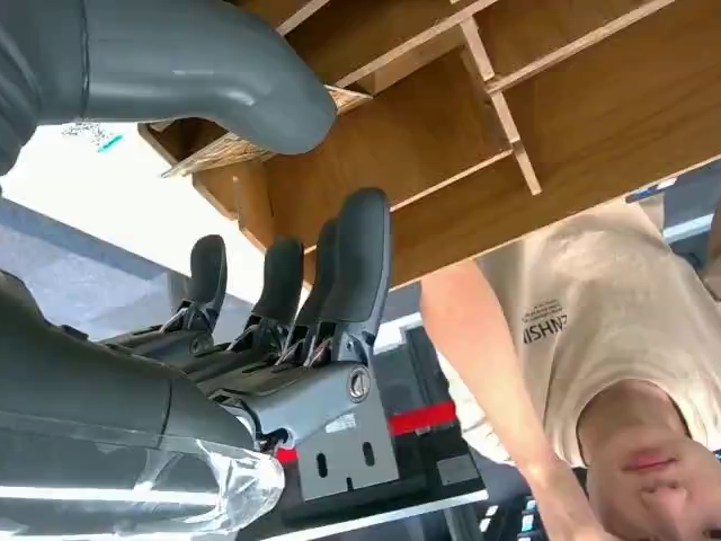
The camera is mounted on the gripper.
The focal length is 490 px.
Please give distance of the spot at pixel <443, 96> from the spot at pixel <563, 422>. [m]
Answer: 0.607 metres
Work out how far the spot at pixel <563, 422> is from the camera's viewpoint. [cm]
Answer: 67.1 centimetres
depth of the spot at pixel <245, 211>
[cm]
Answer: 18.9 centimetres
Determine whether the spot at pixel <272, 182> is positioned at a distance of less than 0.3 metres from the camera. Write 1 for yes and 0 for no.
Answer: 1
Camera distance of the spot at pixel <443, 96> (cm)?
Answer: 18.3 centimetres
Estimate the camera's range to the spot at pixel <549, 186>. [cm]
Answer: 18.9 centimetres
